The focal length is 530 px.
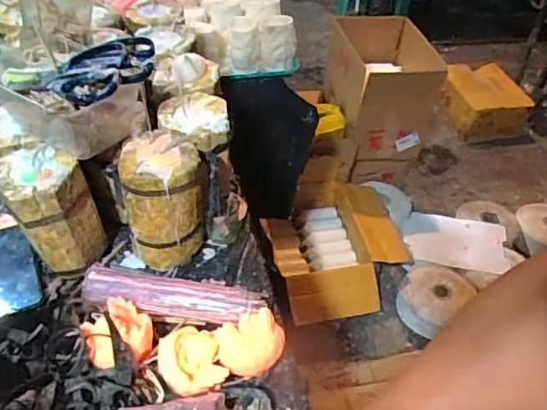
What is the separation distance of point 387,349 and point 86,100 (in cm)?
114.5

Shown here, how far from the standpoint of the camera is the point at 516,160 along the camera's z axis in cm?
204.7

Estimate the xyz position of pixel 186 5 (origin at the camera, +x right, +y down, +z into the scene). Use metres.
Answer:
(-0.180, -0.415, 1.099)

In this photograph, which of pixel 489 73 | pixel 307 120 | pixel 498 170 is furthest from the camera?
pixel 489 73

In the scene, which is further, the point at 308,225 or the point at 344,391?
the point at 308,225

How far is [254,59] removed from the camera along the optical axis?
103.9 cm

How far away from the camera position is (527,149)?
85.47 inches

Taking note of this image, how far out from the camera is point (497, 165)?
2017 mm

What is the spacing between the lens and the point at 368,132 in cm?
160.0

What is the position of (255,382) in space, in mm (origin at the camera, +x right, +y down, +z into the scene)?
(-20, 196, 588)

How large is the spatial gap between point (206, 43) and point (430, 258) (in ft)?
3.019

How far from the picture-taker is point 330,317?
54.24 inches

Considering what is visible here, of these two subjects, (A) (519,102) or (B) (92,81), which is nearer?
(B) (92,81)

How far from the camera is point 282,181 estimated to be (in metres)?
1.241

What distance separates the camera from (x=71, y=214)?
1.959 feet

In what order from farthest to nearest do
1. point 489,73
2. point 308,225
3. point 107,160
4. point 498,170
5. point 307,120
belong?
point 489,73, point 498,170, point 308,225, point 307,120, point 107,160

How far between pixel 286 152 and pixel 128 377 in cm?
74.8

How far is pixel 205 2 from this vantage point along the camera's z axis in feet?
3.481

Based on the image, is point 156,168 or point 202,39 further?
point 202,39

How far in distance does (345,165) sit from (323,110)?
178 mm

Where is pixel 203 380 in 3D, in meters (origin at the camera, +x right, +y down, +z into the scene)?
(-0.072, 0.180, 0.547)

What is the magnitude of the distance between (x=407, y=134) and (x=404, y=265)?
399 mm

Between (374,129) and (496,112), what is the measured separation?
73.8 cm
